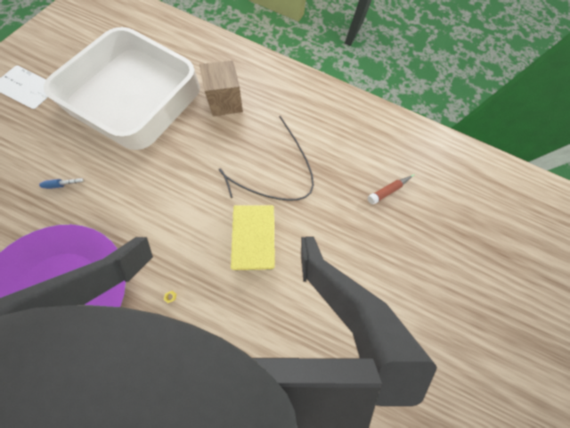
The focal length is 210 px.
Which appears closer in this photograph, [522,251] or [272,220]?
[272,220]

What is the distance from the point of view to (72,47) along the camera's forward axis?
1.253 ft

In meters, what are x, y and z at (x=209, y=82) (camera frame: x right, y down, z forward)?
(-0.114, -0.199, 0.321)

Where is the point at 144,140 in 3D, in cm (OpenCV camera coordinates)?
(-21.6, -11.3, 32.7)

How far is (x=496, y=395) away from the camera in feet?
0.928

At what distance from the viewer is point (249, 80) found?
396 mm

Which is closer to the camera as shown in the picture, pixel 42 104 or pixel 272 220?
pixel 272 220

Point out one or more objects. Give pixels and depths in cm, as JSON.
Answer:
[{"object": "cube", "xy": [222, 87], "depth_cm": 32.0}, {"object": "plug", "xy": [59, 183], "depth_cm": 30.3}, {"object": "tray", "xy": [125, 87], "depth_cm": 36.4}, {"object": "marker", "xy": [387, 190], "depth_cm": 33.8}, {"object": "nut", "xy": [166, 296], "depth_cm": 27.8}, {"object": "sponge", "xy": [253, 237], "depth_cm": 28.6}]

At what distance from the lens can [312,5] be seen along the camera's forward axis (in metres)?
1.751

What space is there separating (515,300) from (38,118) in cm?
79.3

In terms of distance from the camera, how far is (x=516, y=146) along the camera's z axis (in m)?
1.185

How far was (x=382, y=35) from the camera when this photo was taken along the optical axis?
1.725m

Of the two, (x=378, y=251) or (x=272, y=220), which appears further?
(x=378, y=251)

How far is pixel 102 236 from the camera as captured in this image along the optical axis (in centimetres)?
28.2

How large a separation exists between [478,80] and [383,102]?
202.0 centimetres

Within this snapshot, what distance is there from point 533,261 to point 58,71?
0.804 meters

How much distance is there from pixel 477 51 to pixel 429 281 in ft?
8.152

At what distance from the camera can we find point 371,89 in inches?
61.01
